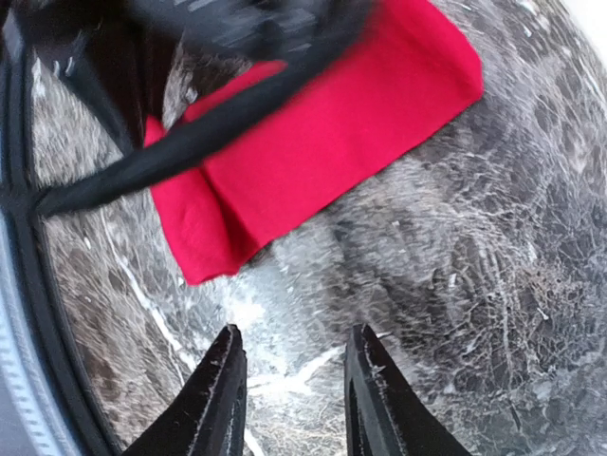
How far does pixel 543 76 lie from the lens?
116mm

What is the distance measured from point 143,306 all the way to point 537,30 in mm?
258

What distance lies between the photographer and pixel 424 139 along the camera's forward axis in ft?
0.424

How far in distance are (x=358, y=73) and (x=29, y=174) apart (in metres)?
0.235

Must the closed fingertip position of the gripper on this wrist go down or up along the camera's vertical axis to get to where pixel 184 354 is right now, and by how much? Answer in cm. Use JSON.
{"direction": "down", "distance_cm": 3.4}

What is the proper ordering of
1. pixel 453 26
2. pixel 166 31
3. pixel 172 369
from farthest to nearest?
1. pixel 172 369
2. pixel 453 26
3. pixel 166 31

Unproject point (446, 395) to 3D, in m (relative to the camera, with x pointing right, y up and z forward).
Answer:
(0.069, -0.075, 0.123)

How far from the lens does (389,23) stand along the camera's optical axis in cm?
13.1

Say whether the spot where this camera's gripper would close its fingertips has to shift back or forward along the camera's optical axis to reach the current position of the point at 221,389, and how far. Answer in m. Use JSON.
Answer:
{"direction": "back", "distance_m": 0.025}

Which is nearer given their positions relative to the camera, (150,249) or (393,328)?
(393,328)

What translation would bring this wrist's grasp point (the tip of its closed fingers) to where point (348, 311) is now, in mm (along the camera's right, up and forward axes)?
(22, -5, 54)

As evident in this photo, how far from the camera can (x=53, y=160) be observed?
17.9cm

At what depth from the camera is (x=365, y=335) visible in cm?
7.0

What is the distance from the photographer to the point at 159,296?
155mm

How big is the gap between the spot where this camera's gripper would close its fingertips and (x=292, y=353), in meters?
0.064

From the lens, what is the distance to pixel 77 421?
16.9 centimetres

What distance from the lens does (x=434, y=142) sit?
0.129 m

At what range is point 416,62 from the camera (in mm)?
129

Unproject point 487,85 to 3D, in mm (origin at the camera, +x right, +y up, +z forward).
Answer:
(90, 67, 123)

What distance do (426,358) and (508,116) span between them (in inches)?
4.55

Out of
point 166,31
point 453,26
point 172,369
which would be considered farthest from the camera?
point 172,369

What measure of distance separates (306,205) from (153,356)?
0.375 ft

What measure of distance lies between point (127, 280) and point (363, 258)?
0.406 feet

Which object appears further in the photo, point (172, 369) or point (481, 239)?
point (172, 369)

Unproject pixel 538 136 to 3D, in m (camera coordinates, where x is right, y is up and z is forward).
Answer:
(0.113, 0.043, 0.117)

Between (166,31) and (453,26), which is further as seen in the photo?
(453,26)

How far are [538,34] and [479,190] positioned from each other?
0.099 m
